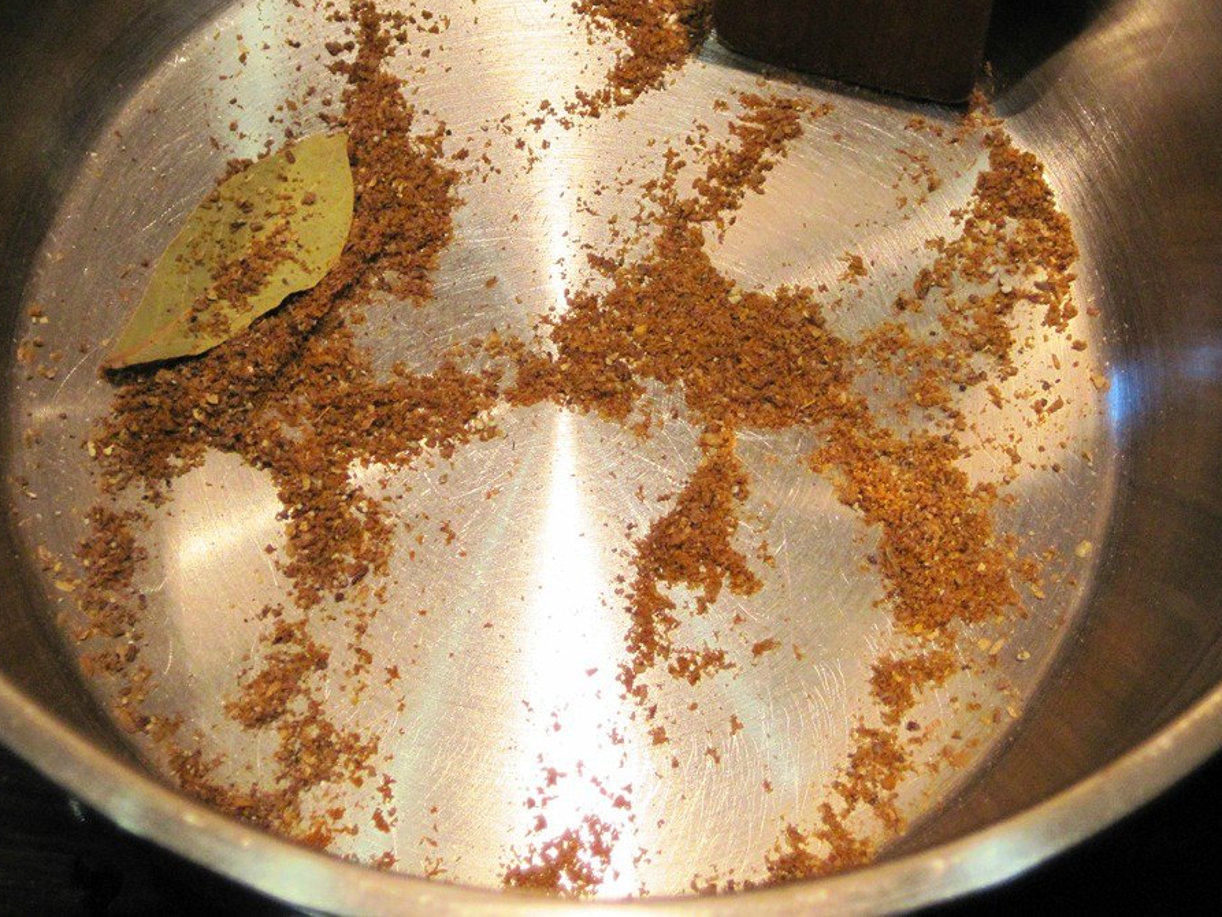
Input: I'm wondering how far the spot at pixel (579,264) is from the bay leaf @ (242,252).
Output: 5.9 centimetres
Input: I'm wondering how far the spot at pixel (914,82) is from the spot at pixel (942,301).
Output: 4.1 centimetres
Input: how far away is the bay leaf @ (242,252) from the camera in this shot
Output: 30.8 centimetres from the camera.
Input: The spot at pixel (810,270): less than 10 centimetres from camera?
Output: No
